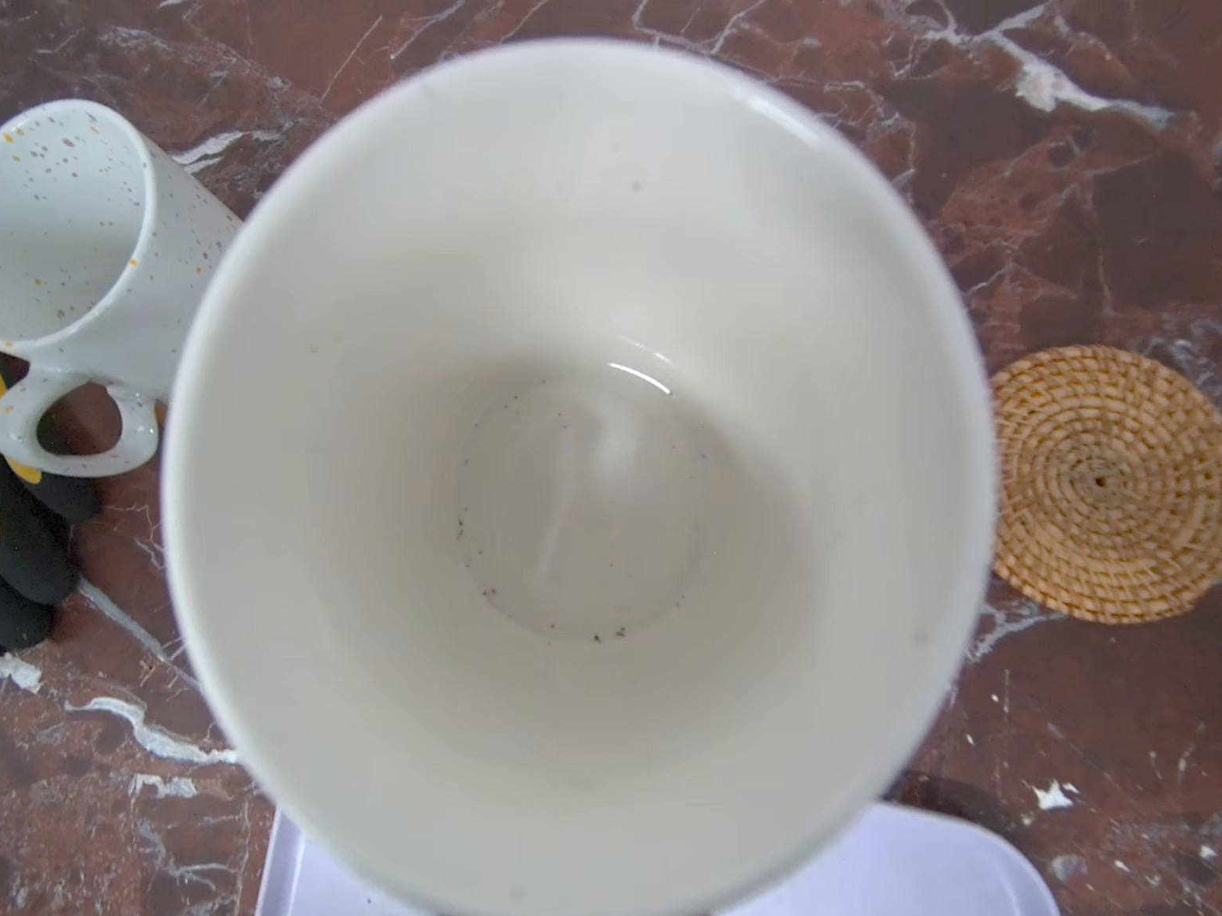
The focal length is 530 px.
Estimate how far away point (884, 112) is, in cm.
25.9
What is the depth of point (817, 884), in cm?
21.1
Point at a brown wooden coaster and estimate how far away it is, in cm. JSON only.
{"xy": [1123, 467], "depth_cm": 21.7}
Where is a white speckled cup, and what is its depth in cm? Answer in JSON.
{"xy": [82, 234], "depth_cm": 23.3}
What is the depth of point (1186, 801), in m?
0.202
